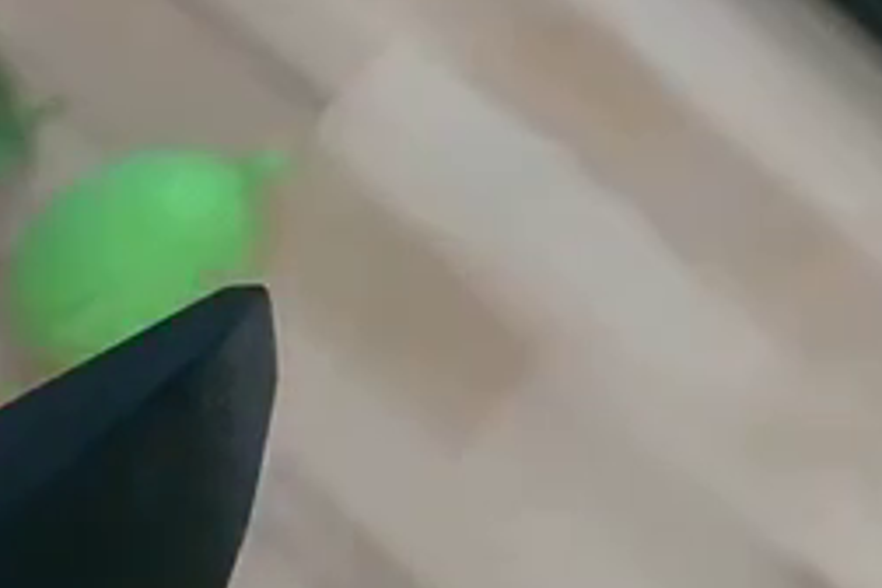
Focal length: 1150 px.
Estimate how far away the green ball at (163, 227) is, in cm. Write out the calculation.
True size ≈ 8.1 cm
Opposite edges: (8, 308), (278, 168)
Size in the image = √((278 − 8)² + (308 − 168)²) = 304 px
Distance = focal length × true size / size in the image = 1150 × 8.1 / 304 = 30.6 cm
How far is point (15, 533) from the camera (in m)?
0.063
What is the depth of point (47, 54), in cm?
33.2
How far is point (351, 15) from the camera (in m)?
0.347
